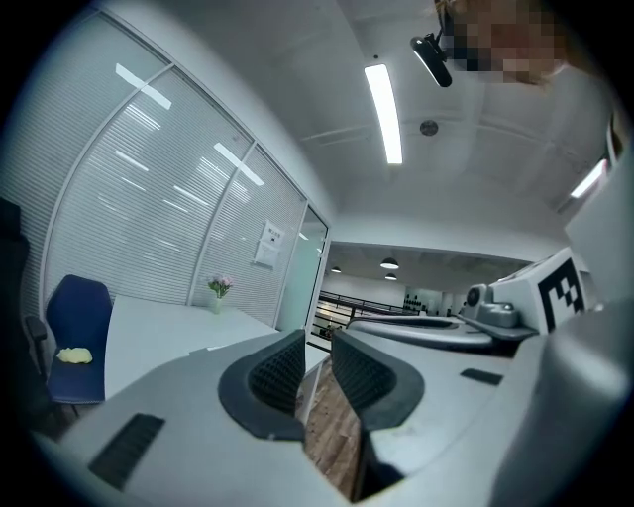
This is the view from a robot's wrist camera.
What depth does the camera see point 273,212 at? Measure in feet. About 5.5 feet
When you look at this picture and think about how far things are from the camera, which would you say is nearer, point 318,204 or point 344,206? Point 318,204
Where along the depth axis is point 307,185, counting from the camera? Measure in feet. About 7.2 feet
Which one is closer up, point 376,233 or point 199,287? Point 199,287
